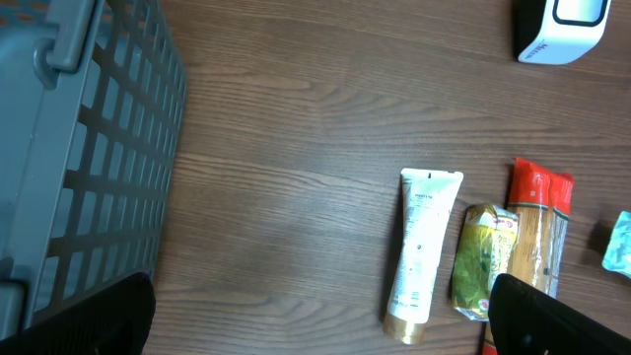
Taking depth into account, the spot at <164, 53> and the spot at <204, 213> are 19 cm apart.
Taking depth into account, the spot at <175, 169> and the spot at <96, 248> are 21 cm apart.
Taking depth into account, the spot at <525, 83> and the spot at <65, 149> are 55 cm apart.
